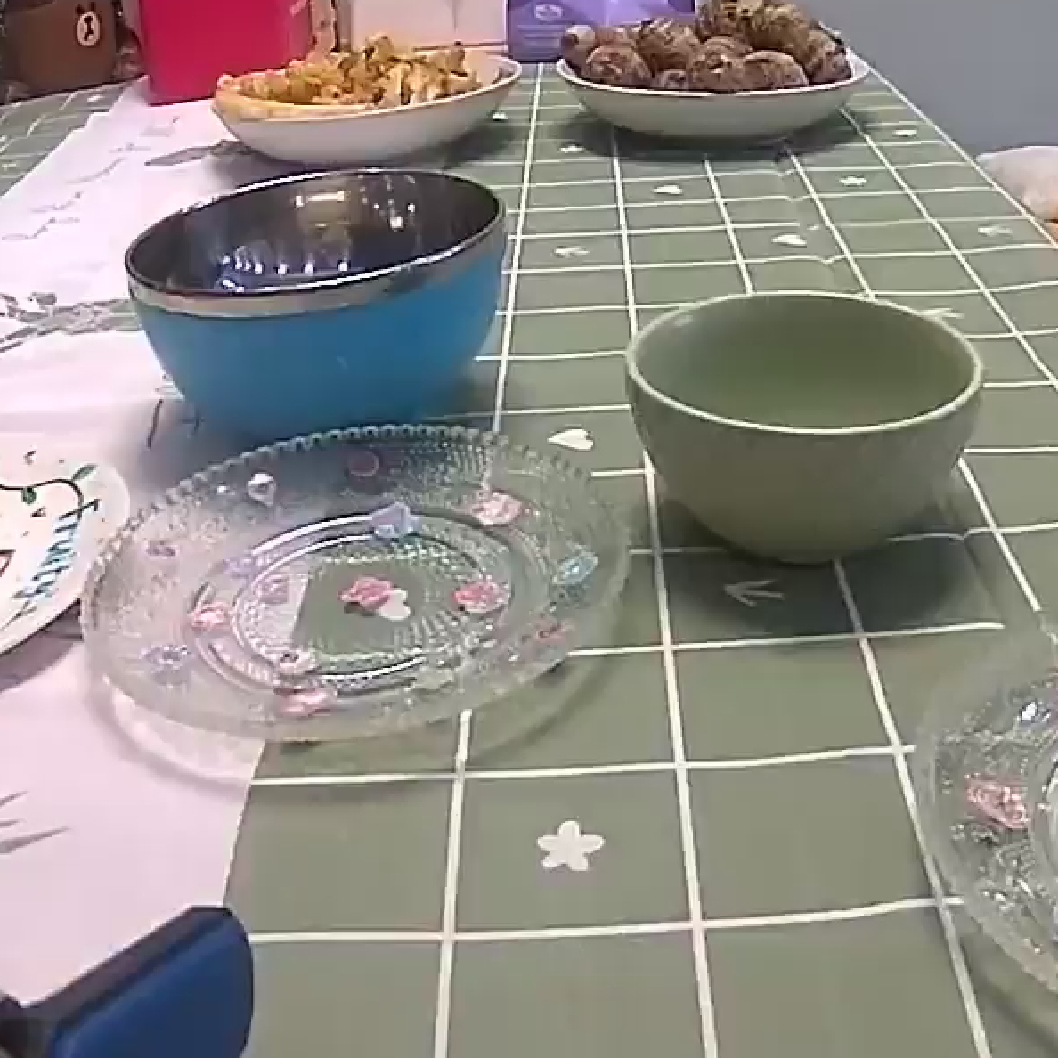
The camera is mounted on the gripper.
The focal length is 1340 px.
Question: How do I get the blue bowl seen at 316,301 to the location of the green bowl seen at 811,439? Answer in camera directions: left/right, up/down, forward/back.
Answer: Right: 136 millimeters / down: 47 millimeters / back: 46 millimeters

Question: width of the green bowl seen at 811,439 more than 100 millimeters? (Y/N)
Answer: N

